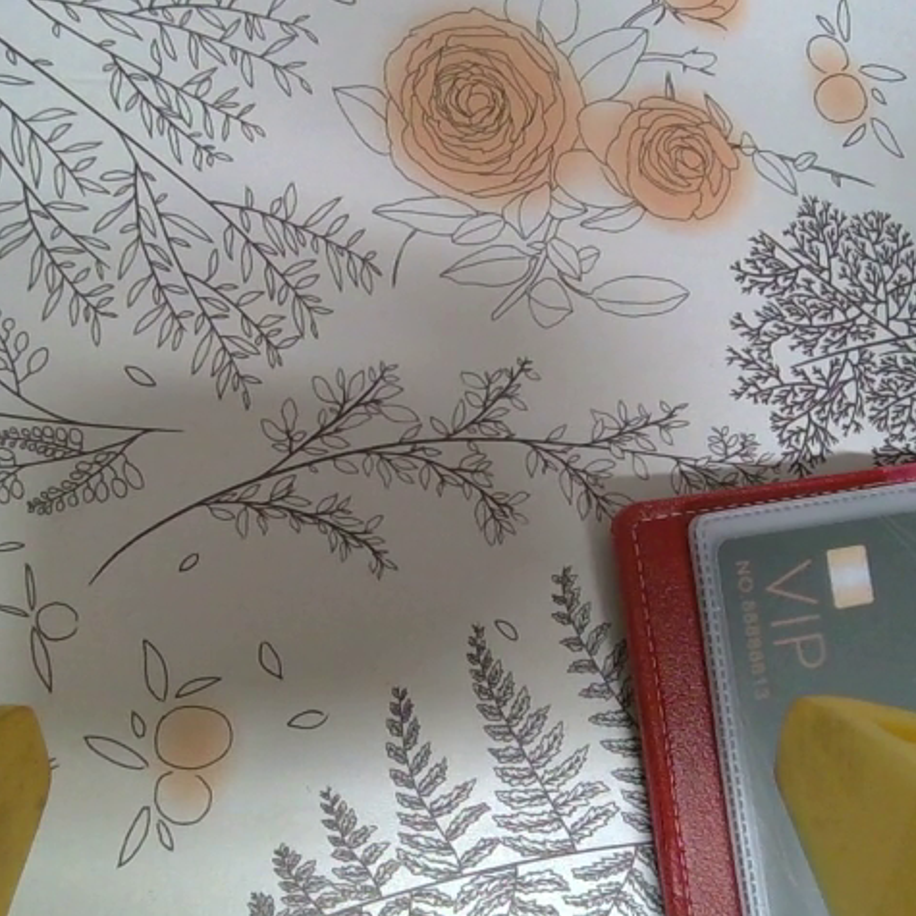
Work out how much the end effector should move sideways and vertically to point at the red card holder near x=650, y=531.
(a) right: 4 centimeters and up: 0 centimeters (b) left: 4 centimeters and up: 0 centimeters
Answer: (a)
gripper to the dark credit card: go left or go right?
(a) right (b) left
Answer: (a)
What is the projected distance from the fingertips to the red card holder along the approach direction?
(a) 5 centimeters (b) 2 centimeters (c) 3 centimeters
Answer: (a)
Looking down the gripper's axis, how far ahead of the tips is the dark credit card?
(a) 8 centimeters (b) 4 centimeters
Answer: (b)
